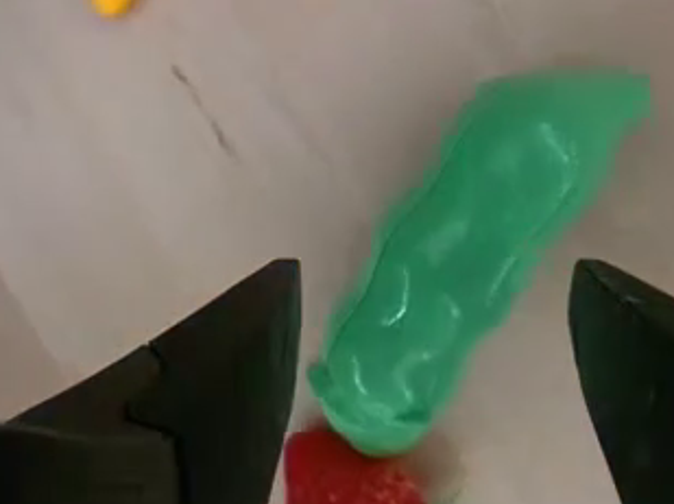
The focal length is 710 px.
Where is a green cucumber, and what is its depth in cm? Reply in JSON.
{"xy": [470, 260], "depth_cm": 11.8}
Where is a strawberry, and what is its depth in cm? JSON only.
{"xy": [350, 494], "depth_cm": 13.9}
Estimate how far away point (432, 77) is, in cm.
14.1
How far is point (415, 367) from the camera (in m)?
0.124
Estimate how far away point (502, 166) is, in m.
0.114
